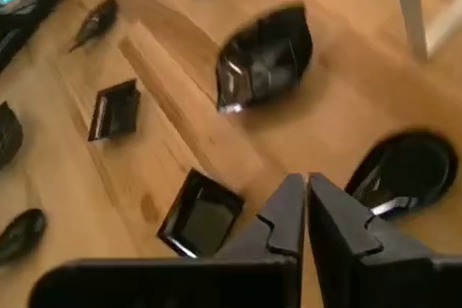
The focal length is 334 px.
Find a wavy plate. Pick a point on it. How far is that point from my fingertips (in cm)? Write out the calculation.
Where the fingertips would meet: pixel (307, 186), depth ≈ 10.9 cm
Wavy plate: pixel (264, 55), depth ≈ 27.4 cm
Ahead = object depth - fingertip depth = 27.4 - 10.9 = 16.5 cm
Right of the fingertips ≈ -2.0 cm
Down from the fingertips ≈ -7.9 cm
Total distance = √(ahead² + right² + down²) = √(16.5² + (-2.0)² + (-7.9)²) = 18.4 cm
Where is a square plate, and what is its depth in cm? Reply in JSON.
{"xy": [202, 214], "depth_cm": 26.7}
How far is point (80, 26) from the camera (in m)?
0.483
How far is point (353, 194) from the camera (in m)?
0.222
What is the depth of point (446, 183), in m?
0.203
